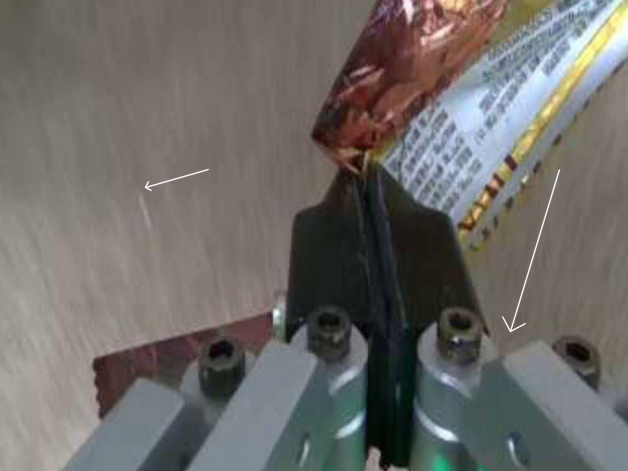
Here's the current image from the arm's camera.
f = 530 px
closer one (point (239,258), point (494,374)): Point (494,374).
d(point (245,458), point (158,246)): 4.4 inches.
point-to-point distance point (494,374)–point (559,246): 3.8 inches.
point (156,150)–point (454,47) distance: 3.8 inches.
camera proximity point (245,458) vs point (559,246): Point (245,458).
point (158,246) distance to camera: 6.7 inches.
